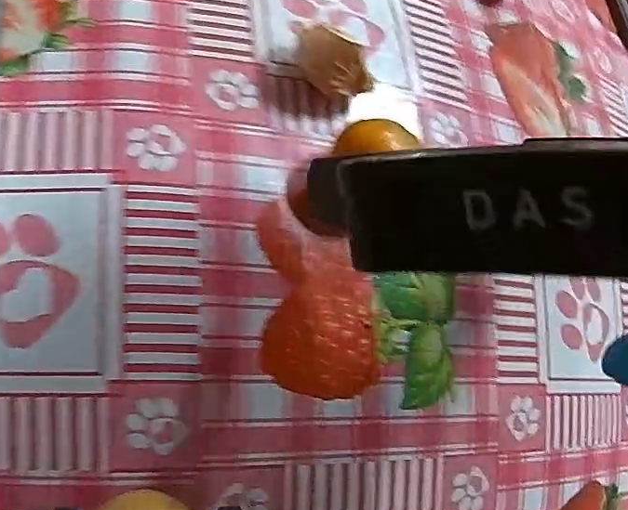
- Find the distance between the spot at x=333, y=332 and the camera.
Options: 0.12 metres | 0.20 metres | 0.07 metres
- 0.20 metres
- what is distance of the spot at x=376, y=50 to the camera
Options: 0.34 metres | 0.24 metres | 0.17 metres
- 0.24 metres
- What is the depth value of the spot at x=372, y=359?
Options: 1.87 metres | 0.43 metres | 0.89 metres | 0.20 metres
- 0.20 metres
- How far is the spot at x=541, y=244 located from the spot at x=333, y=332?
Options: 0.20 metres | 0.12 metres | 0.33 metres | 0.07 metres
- 0.12 metres
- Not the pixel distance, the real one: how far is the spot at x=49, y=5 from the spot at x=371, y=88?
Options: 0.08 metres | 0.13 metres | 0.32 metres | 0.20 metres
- 0.13 metres
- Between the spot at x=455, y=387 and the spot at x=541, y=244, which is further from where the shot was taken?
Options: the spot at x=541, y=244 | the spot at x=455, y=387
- the spot at x=455, y=387
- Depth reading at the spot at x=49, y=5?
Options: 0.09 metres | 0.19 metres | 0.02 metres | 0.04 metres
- 0.19 metres
